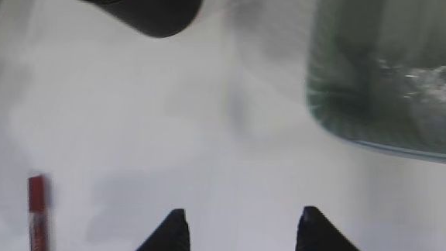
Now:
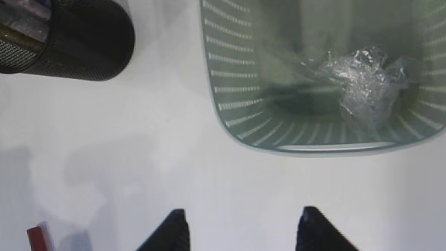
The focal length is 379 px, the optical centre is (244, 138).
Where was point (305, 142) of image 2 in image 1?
[381, 139]
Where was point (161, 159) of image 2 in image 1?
[202, 130]
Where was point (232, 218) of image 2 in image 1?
[263, 202]
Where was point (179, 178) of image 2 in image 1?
[217, 152]
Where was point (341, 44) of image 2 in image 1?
[411, 57]
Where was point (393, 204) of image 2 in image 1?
[427, 218]
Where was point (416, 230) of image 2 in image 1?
[443, 246]
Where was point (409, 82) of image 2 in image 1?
out of view
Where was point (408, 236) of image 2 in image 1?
[434, 250]
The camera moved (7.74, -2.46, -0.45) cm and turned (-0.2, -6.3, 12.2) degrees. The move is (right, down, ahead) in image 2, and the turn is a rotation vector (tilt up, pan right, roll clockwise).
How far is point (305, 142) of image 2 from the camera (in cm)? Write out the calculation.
In image 1: (381, 139)
Lens distortion: small
Without the rotation = (381, 139) rotated by (0.2, 6.3, -12.2) degrees = (427, 103)
Disparity in x = 427 − 305 = 122 px
Pixels from centre = 427 − 244 = 183 px
Depth = (focal length × move right − pixels from centre × move ahead) ÷ disparity = (379 × 7.74 − 183 × (-0.45)) ÷ 122 = (2933.46 − (-82.35)) ÷ 122 = 3015.81 ÷ 122 = 24.7 cm
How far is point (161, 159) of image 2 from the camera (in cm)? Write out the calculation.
In image 1: (202, 130)
Lens distortion: small
Without the rotation = (202, 130) rotated by (0.2, 6.3, -12.2) degrees = (243, 133)
Disparity in x = 243 − 161 = 82 px
Pixels from centre = 243 − 244 = -1 px
Depth = (focal length × move right − pixels from centre × move ahead) ÷ disparity = (379 × 7.74 − (-1) × (-0.45)) ÷ 82 = (2933.46 − 0.45) ÷ 82 = 2933.01 ÷ 82 = 35.8 cm
